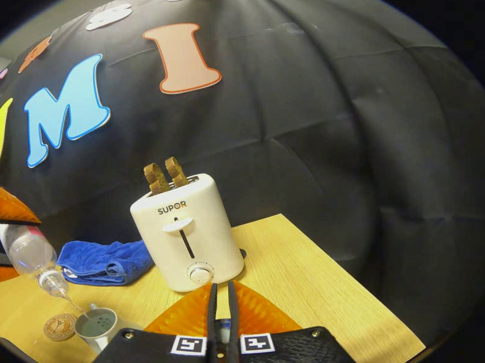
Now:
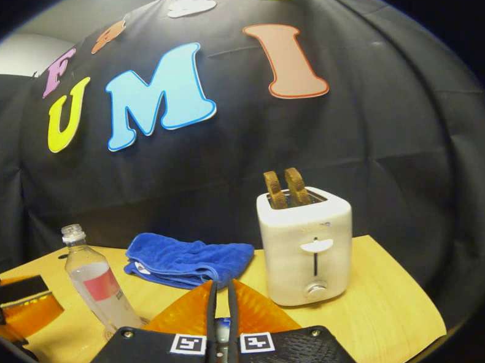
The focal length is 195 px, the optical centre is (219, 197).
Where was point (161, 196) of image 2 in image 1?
[76, 203]
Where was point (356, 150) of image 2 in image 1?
[252, 132]
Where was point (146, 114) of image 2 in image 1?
[54, 128]
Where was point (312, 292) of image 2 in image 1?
[194, 275]
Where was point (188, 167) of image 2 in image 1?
[93, 172]
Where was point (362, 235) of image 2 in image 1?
[274, 215]
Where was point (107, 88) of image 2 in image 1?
[25, 107]
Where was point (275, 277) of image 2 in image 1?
[160, 263]
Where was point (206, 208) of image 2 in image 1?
[115, 208]
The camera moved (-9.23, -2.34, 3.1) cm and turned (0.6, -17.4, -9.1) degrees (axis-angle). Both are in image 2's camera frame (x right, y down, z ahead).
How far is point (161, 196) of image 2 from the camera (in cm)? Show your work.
Match in image 1: (76, 203)
Lens distortion: too large to triangulate
Depth by eye ≈ 50.0 cm
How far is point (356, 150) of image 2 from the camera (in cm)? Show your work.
Match in image 1: (252, 132)
Lens distortion: too large to triangulate
Depth by eye ≈ 37.9 cm
